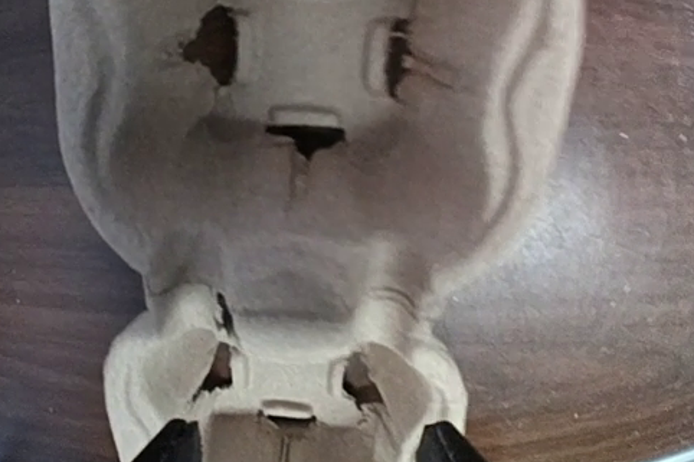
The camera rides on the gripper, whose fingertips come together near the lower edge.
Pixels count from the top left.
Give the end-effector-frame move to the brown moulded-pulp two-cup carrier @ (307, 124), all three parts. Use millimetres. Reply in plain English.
To get to the brown moulded-pulp two-cup carrier @ (307, 124): 1 millimetre left, 50 millimetres up and 67 millimetres forward.
